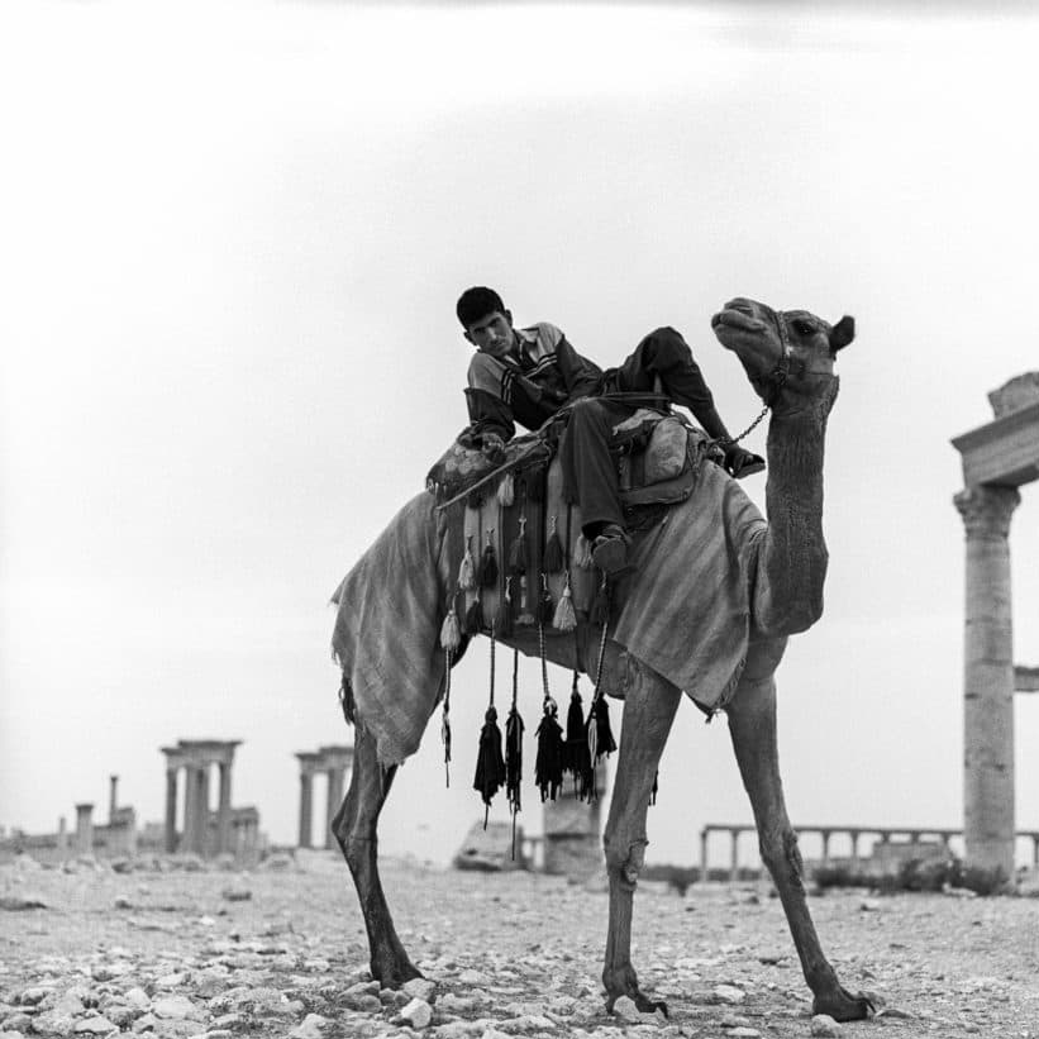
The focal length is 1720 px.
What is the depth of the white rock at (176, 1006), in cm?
720.7
